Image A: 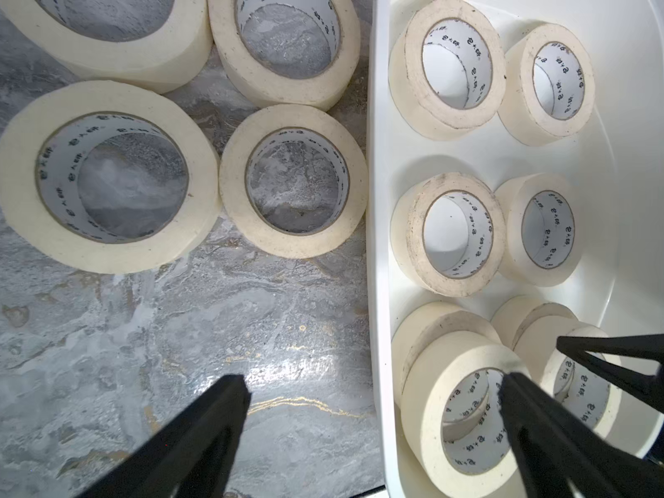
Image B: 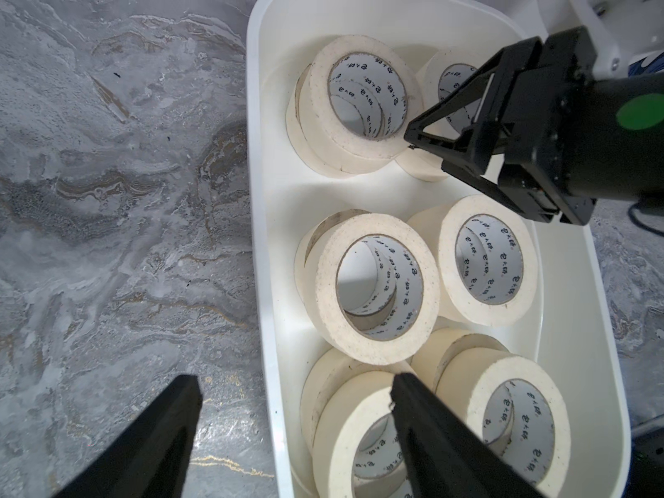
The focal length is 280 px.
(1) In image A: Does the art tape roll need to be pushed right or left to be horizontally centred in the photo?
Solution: right
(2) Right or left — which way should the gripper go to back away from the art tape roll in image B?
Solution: left
